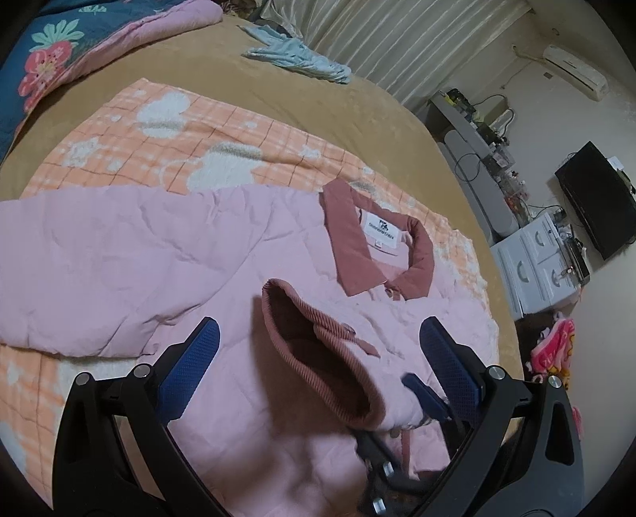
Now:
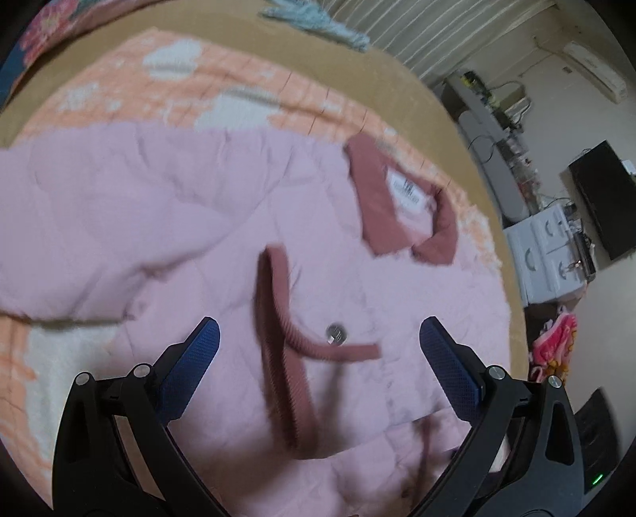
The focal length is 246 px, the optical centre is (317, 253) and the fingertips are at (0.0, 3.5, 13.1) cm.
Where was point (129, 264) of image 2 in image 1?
[144, 313]
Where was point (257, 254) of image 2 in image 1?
[250, 299]
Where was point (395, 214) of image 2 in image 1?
[369, 254]
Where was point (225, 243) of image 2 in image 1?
[219, 295]
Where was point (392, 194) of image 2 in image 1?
[366, 235]
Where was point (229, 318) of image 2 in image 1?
[225, 356]
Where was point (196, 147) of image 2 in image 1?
[189, 212]
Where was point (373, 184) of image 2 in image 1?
[347, 230]
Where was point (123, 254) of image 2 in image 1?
[137, 305]
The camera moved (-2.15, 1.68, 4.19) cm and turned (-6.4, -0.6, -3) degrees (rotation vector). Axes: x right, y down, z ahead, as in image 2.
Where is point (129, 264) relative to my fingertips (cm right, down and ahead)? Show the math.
In image 1: (144, 313)
Lens distortion: too large to triangulate
Depth by eye ≈ 11.5 cm
Right of the camera ≈ -11.2 cm
Down from the camera ≈ 0.7 cm
From the fingertips = (right, down, depth) - fingertips = (-11.2, 0.7, 11.5) - (0.0, 3.5, 13.1) = (-11.2, -2.8, -1.6) cm
Between the fingers? no
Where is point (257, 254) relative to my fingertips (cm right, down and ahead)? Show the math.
In image 1: (250, 299)
Lens distortion: too large to triangulate
Depth by eye ≈ 18.0 cm
Right of the camera = (x - centre x) * depth / focal length = (257 - 317) * 18.0 / 246 = -4.4 cm
Down from the camera = (y - centre y) * depth / focal length = (254 - 253) * 18.0 / 246 = 0.1 cm
From the fingertips = (right, down, depth) - fingertips = (-4.4, 0.1, 18.0) - (0.0, 3.5, 13.1) = (-4.4, -3.4, 4.9) cm
Between the fingers? no
